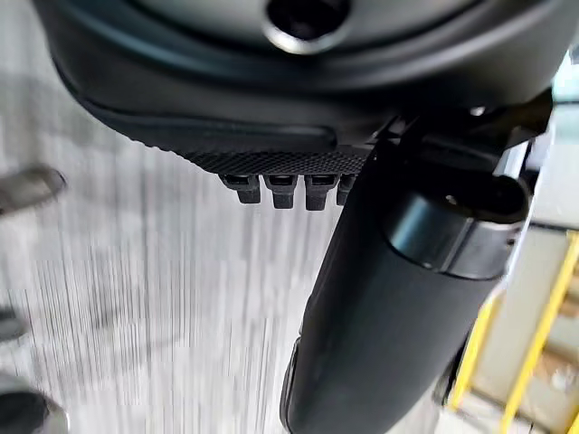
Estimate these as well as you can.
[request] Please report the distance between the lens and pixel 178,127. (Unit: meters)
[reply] 0.060 m.
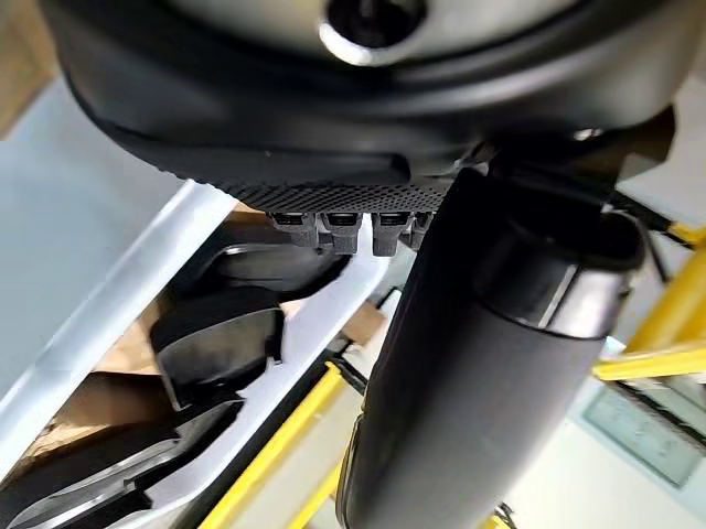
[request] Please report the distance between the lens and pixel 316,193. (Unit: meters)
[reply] 0.080 m.
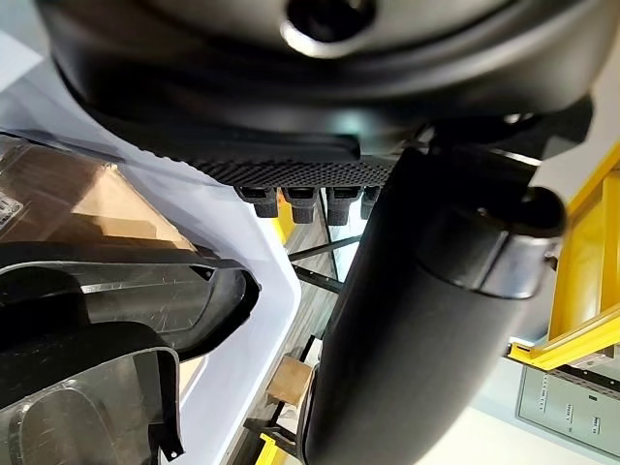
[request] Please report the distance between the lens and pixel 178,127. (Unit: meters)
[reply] 0.054 m.
